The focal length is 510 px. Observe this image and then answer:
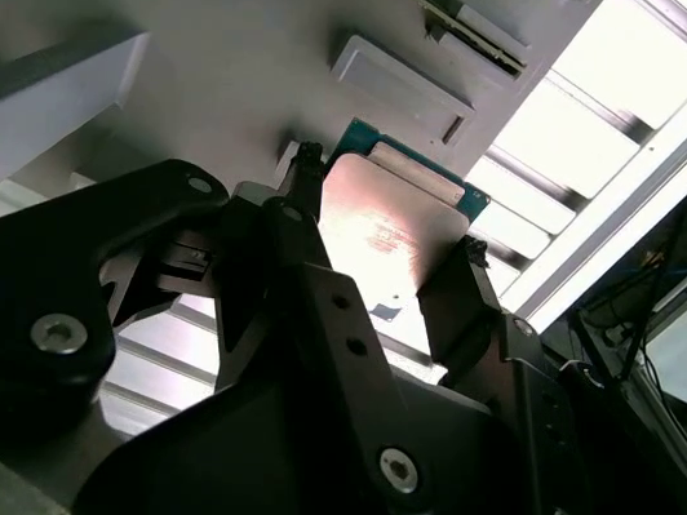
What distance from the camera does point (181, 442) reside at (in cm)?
6.2

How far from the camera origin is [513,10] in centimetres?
18.9

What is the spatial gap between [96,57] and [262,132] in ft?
0.233

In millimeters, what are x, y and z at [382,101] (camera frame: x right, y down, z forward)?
(15, -61, 200)

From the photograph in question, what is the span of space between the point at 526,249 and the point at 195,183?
0.193 meters

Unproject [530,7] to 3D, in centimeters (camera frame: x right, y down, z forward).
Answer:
(6.9, -9.3, 18.8)

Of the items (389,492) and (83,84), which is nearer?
(389,492)

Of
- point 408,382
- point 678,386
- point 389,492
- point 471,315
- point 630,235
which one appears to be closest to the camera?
point 389,492

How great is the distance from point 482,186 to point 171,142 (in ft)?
0.462

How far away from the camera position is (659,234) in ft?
3.975

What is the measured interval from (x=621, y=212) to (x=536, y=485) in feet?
0.688

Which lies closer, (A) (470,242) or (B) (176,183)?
(B) (176,183)

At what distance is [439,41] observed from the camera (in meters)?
0.175

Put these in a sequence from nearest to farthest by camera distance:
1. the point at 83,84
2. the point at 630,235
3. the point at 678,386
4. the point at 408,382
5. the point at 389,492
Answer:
the point at 389,492 < the point at 408,382 < the point at 83,84 < the point at 630,235 < the point at 678,386

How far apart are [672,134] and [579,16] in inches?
2.94

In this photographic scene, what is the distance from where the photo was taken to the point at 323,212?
13.9 cm

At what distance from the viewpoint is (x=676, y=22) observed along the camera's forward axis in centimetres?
19.8

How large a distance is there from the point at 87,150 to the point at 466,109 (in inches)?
6.41

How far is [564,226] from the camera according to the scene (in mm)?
249

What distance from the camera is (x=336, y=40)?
0.197m

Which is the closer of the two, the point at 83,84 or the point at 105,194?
the point at 105,194

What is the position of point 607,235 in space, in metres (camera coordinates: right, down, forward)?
(0.130, -0.011, 0.251)

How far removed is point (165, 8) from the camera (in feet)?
0.629
